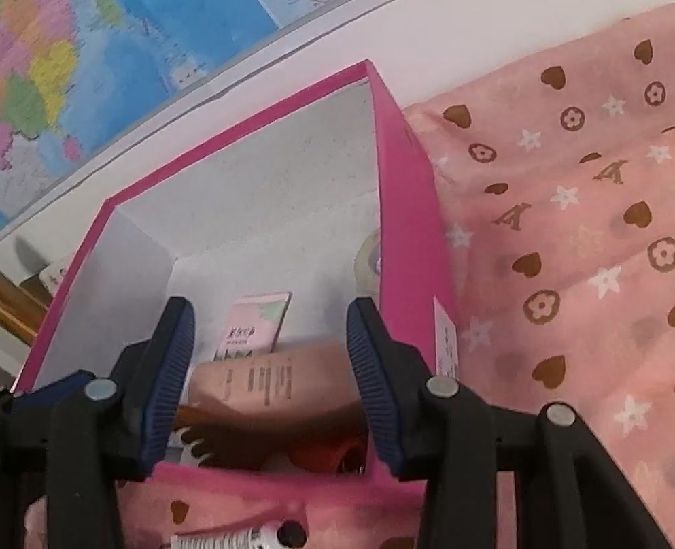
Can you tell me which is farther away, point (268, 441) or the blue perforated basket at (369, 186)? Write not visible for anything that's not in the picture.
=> not visible
